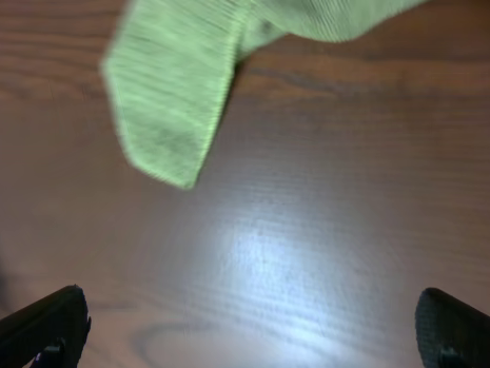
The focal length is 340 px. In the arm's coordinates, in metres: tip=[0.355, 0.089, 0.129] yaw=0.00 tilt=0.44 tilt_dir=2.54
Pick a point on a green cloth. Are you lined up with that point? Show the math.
Green cloth: pixel (183, 38)
Where the gripper would land: (327, 206)
Offset right in the picture ≈ -0.088 m
Offset up in the picture ≈ 0.105 m
Picture right, in the arm's axes = (cos(yaw), sin(yaw)) = (cos(0.00), sin(0.00)) = (1.000, 0.000)
Picture up, in the arm's axes = (-sin(yaw), cos(yaw)) = (0.000, 1.000)
Move = offset right * picture right + offset up * picture up = -0.088 * (1.000, 0.000) + 0.105 * (0.000, 1.000) = (-0.088, 0.105) m
Goal = tip + move = (0.355, 0.089) + (-0.088, 0.105) = (0.267, 0.194) m
Distance to move = sqrt((-0.088)^2 + 0.105^2) = 0.137 m
Lined up (within 0.02 m)? 0.137 >= 0.02, so no
